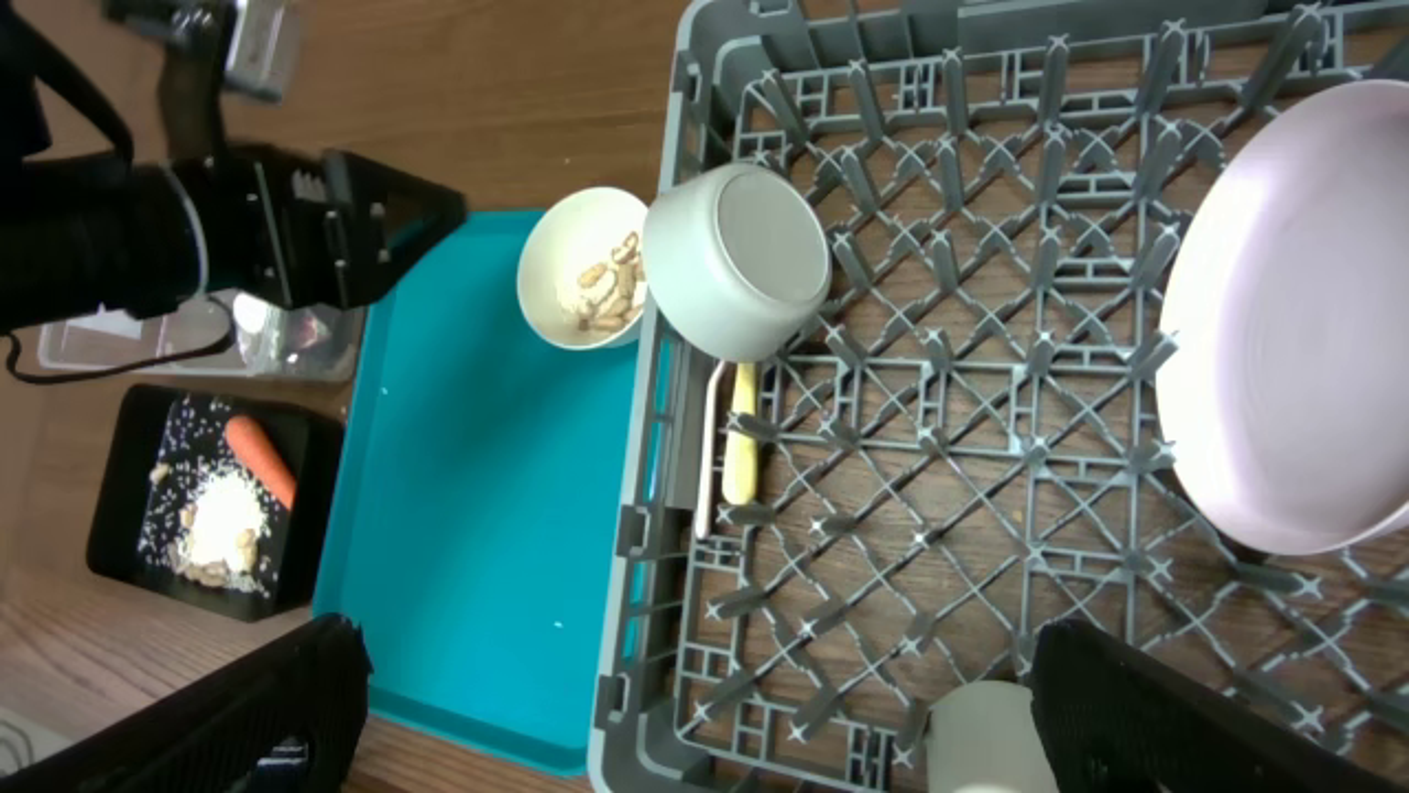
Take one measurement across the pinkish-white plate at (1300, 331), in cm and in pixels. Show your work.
Actual size ≈ 18.4 cm
Opposite edges: (1282, 113), (1282, 553)
Size in pixels = 553 − 113 = 440 px
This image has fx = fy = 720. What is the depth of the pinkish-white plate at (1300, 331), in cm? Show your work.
Depth = focal length × actual size / size in pixels = 720 × 18.4 / 440 = 30.1 cm
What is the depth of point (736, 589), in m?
0.462
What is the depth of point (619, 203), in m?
0.530
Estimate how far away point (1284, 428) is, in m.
0.302
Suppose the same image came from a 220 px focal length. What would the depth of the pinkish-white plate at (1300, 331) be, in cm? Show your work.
Depth = focal length × actual size / size in pixels = 220 × 18.4 / 440 = 9.2 cm
